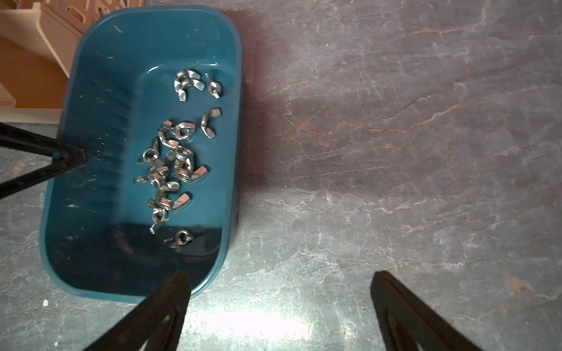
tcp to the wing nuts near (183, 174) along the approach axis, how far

approx. 13.1cm

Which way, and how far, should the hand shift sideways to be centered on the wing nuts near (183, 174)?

left 10.6cm

